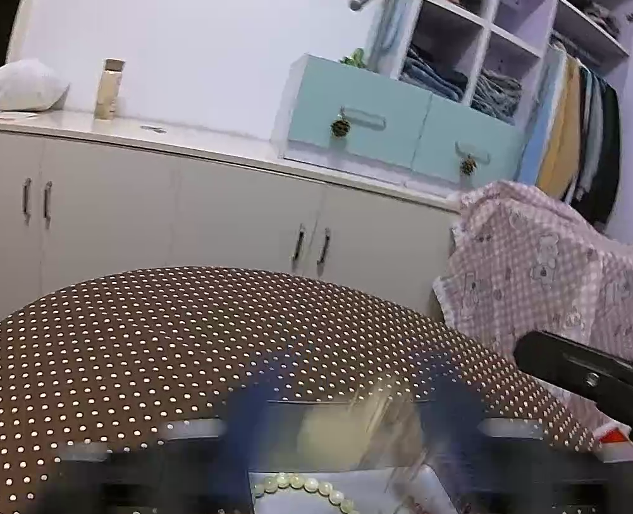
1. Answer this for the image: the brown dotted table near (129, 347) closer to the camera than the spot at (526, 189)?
Yes
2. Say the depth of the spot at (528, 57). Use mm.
Approx. 1046 mm
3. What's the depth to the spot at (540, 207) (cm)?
Approx. 101 cm
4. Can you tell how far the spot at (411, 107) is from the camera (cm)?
Approx. 101 cm
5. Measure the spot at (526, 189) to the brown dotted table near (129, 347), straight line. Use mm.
Approx. 1106 mm
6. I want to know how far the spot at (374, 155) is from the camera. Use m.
Approx. 1.05 m
